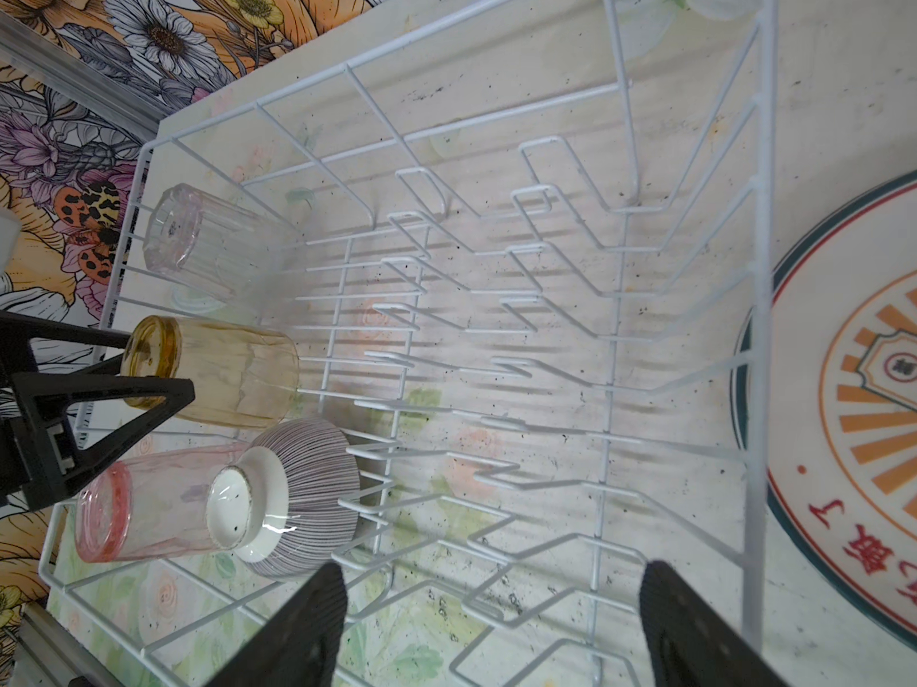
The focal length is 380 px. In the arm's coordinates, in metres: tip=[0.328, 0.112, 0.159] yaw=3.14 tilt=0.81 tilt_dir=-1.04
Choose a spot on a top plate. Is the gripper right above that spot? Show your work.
Top plate: at (910, 449)
Spot straight below the gripper: (610, 505)
Error right in the picture ≈ 0.122 m
Error up in the picture ≈ 0.029 m
Picture right, in the arm's axes = (cos(yaw), sin(yaw)) = (cos(3.14), sin(3.14)) = (-1.000, 0.002)
Picture up, in the arm's axes = (-sin(yaw), cos(yaw)) = (-0.002, -1.000)
Move = error right * picture right + error up * picture up = 0.122 * (-1.000, 0.002) + 0.029 * (-0.002, -1.000) = (-0.122, -0.029) m
New position = tip + move = (0.328, 0.112) + (-0.122, -0.029) = (0.206, 0.083) m
Length of the move = sqrt((-0.122)^2 + (-0.029)^2) = 0.125 m
Lined up (within 0.02 m)? 0.125 >= 0.02, so no
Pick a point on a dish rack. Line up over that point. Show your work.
Dish rack: at (513, 299)
Spot straight below the gripper: (610, 505)
Error right in the picture ≈ -0.058 m
Error up in the picture ≈ 0.128 m
Picture right, in the arm's axes = (cos(yaw), sin(yaw)) = (cos(3.14), sin(3.14)) = (-1.000, 0.002)
Picture up, in the arm's axes = (-sin(yaw), cos(yaw)) = (-0.002, -1.000)
Move = error right * picture right + error up * picture up = -0.058 * (-1.000, 0.002) + 0.128 * (-0.002, -1.000) = (0.058, -0.128) m
New position = tip + move = (0.328, 0.112) + (0.058, -0.128) = (0.386, -0.016) m
Length of the move = sqrt(0.058^2 + (-0.128)^2) = 0.141 m
Already lined up (within 0.02 m)? 0.141 >= 0.02, so no
